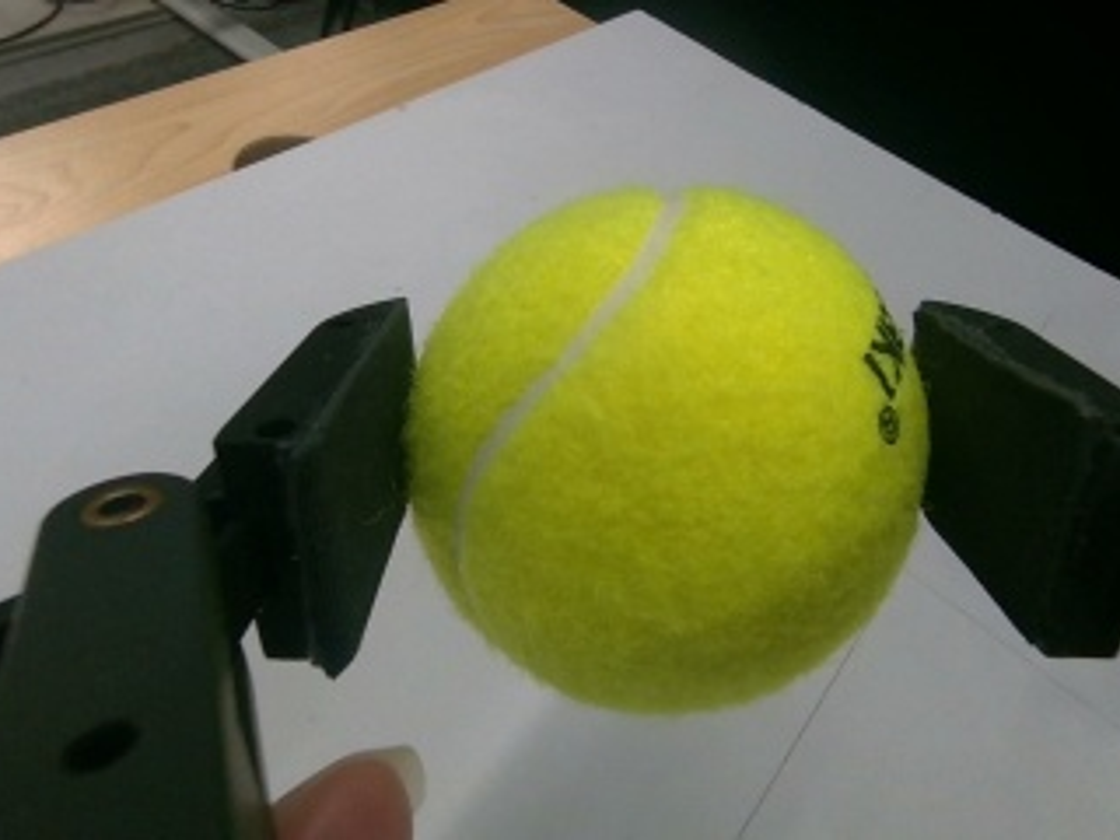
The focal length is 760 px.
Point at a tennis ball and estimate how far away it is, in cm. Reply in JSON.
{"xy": [666, 421], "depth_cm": 8.3}
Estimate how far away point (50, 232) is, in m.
0.304
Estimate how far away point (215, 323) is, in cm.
26.3
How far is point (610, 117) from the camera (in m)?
0.396
